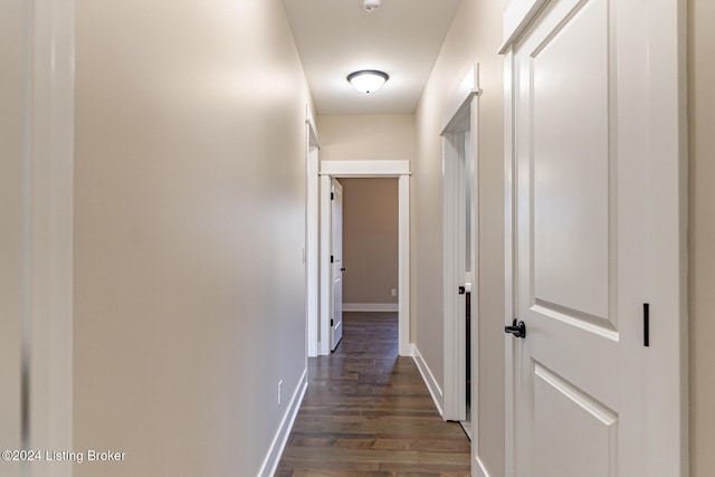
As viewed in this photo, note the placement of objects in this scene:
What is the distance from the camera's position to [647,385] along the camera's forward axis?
843 millimetres

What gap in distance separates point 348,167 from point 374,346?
203 cm

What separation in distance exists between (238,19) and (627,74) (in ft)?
4.33

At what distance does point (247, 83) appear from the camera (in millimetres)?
1597

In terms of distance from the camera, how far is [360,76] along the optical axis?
10.4 ft

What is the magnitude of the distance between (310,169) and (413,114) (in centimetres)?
127

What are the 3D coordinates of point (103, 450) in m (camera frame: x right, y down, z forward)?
(-0.48, 0.40, 0.73)

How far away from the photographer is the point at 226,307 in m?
1.37

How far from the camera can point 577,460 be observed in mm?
1104

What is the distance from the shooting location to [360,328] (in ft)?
17.7

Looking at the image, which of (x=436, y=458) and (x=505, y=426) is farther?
(x=436, y=458)

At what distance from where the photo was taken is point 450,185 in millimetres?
2736

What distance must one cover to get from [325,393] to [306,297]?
768mm

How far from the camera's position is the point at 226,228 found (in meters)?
1.36

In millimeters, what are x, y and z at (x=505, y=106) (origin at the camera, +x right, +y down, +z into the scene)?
(593, -528, 1568)

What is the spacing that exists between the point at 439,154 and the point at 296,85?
1.17 metres

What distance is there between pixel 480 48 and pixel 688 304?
1.60 m

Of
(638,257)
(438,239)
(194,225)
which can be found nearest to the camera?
(638,257)

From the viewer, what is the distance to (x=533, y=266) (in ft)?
4.52

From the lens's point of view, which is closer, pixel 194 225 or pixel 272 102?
pixel 194 225

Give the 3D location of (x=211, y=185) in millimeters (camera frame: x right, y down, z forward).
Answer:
(-461, -166, 1238)

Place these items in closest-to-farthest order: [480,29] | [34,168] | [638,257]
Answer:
[34,168], [638,257], [480,29]

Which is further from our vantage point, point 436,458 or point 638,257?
point 436,458
